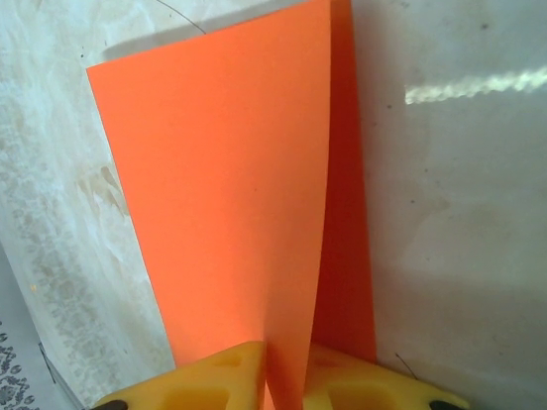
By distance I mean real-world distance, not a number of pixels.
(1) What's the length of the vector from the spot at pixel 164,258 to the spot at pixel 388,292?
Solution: 3.5 inches
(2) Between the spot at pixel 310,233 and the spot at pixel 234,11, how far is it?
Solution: 1.8 inches
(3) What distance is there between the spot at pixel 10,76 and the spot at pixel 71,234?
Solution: 3.6 inches
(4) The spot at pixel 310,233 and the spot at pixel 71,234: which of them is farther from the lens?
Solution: the spot at pixel 71,234
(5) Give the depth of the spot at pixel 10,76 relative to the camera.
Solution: 8.4 inches
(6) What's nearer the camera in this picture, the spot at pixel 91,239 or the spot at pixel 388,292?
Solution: the spot at pixel 388,292
